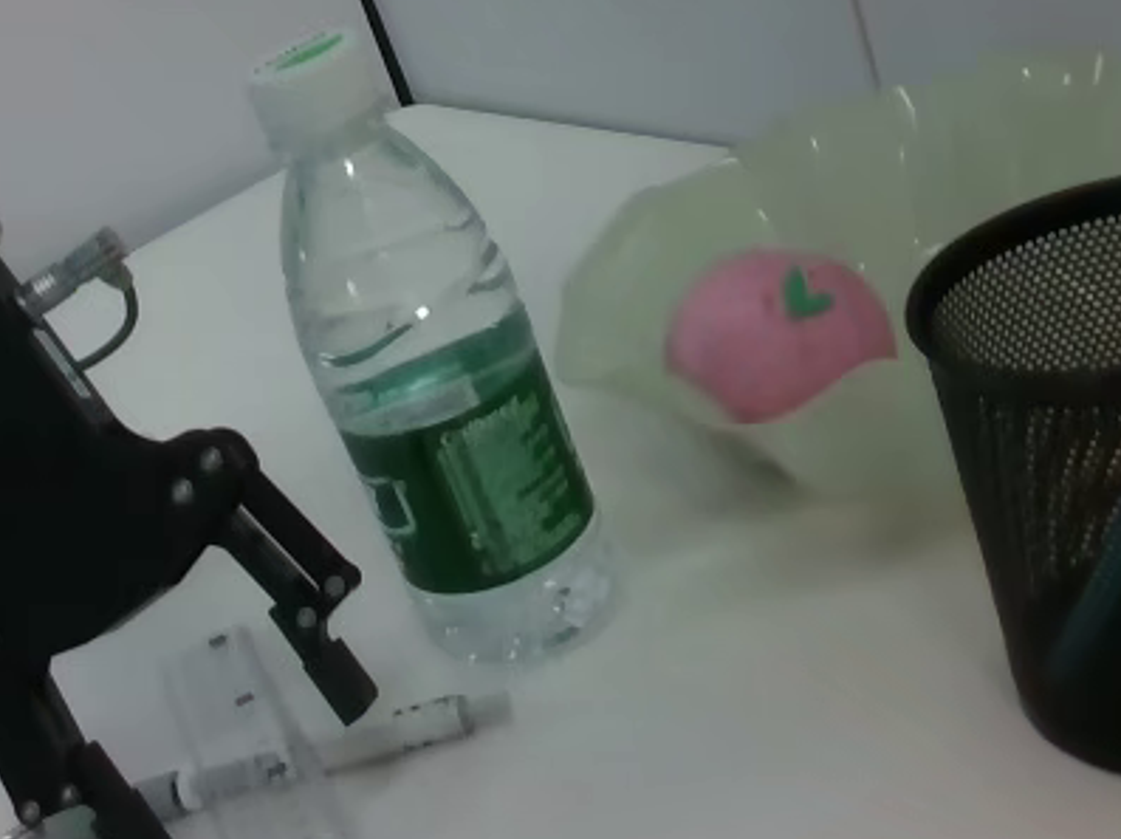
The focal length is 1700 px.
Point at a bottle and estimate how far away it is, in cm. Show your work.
Pixel: (408, 309)
Edges: (293, 47), (552, 652)
Apparent span = √((552 − 293)² + (652 − 47)²) = 658 px
Real span ≈ 18.1 cm
Distance from the camera = focal length × real span ÷ apparent span = 1700 × 18.1 ÷ 658 = 46.8 cm
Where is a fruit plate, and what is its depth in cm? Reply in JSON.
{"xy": [859, 187], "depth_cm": 59.7}
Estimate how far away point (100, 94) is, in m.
0.936
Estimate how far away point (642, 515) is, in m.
0.531
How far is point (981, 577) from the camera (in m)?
0.446
